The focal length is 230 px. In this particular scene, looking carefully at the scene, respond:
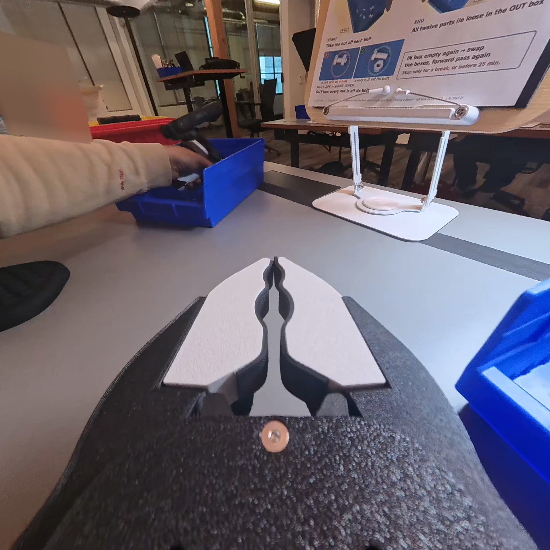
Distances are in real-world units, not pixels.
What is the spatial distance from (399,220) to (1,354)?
54.2 cm

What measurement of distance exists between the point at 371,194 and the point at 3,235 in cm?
60.0

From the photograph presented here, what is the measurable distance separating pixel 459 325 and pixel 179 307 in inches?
11.58

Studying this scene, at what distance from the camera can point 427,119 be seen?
286 mm

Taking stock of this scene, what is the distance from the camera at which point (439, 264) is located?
299 mm

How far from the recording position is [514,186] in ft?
6.76

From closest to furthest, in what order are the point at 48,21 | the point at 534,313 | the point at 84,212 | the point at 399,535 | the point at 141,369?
the point at 399,535
the point at 141,369
the point at 534,313
the point at 84,212
the point at 48,21

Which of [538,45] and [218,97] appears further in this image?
[218,97]

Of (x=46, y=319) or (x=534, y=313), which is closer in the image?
(x=534, y=313)

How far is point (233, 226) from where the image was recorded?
1.392ft

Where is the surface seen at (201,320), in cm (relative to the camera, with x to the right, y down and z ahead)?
(-2.7, 1.7, 8.4)

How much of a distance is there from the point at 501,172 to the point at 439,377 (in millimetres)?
2205

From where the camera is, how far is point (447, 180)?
2.40 m

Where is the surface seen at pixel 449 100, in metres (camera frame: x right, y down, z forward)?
(0.205, -0.205, 0.271)

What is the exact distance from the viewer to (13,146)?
28.6 centimetres

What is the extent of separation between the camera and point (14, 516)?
0.454 ft

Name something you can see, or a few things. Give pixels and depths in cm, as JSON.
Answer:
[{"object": "white document stand", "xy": [387, 208], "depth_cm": 41.8}]

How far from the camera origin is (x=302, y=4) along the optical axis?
398.0 centimetres
